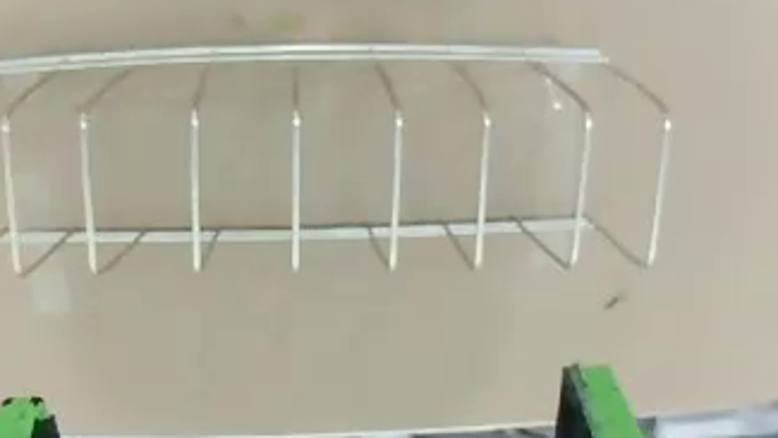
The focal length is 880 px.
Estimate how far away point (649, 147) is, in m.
0.426
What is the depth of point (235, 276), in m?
0.438
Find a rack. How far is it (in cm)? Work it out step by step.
Position in the image: (460, 82)
Endpoints: (291, 44), (293, 269)
Size in the image = √((293 − 291)² + (269 − 44)²) = 225 px
Real size ≈ 10.9 cm
Depth = focal length × real size / size in the image = 880 × 10.9 / 225 = 42.6 cm
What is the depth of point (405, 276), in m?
0.441
